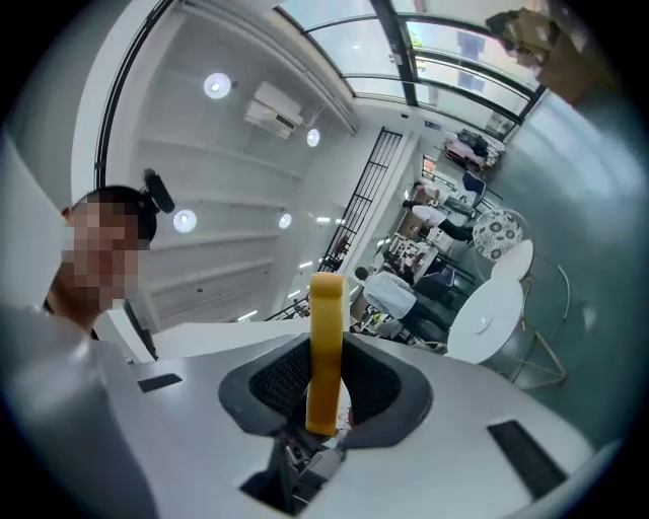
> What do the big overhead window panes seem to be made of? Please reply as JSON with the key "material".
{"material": "glass"}
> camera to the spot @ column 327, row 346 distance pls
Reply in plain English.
Close to 0.10 m.
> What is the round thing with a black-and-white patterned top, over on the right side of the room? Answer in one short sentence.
It looks like a small round table with a patterned top.
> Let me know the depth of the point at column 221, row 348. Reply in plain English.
Around 2.25 m.
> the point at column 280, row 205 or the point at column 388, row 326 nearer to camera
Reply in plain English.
The point at column 388, row 326 is closest.
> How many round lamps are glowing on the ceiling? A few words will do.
Four round lamps
